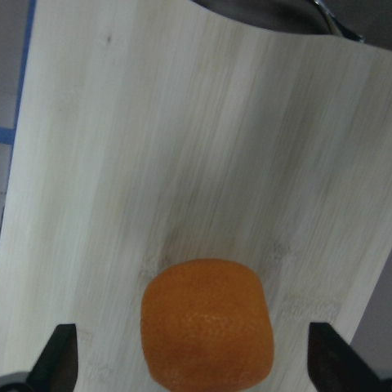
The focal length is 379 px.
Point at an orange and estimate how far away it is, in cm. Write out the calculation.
Pixel: (207, 322)
Edge pixels: (140, 325), (270, 325)
Size in pixels = 270 − 140 = 130 px
Real size ≈ 6.7 cm
Distance from the camera = focal length × real size / size in pixels = 379 × 6.7 / 130 = 19.5 cm
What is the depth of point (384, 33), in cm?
21.3
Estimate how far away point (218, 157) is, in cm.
22.7
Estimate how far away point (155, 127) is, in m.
0.224
